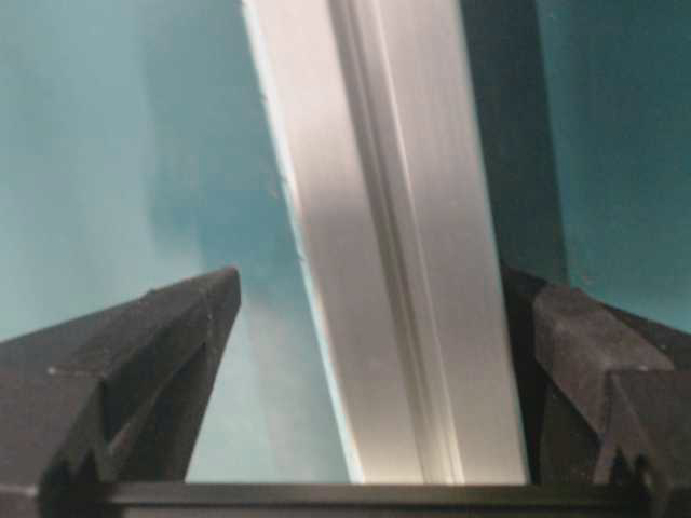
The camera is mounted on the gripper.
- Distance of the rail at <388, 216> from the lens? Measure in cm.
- The depth is 10.9 cm.
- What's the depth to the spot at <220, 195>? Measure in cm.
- Looks like 16.4 cm.
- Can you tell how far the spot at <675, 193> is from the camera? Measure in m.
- That's 0.158 m.
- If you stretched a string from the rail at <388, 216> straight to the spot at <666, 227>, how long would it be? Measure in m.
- Around 0.085 m.
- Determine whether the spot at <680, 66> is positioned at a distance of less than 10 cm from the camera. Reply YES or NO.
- NO
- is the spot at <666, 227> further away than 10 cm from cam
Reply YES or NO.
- YES
